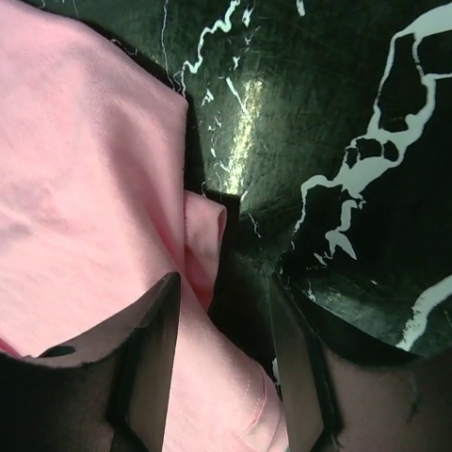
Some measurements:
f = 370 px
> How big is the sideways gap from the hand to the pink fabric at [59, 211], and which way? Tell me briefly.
Best guess: 3 inches to the left.
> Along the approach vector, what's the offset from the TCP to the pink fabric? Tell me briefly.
That'd be 2 inches.
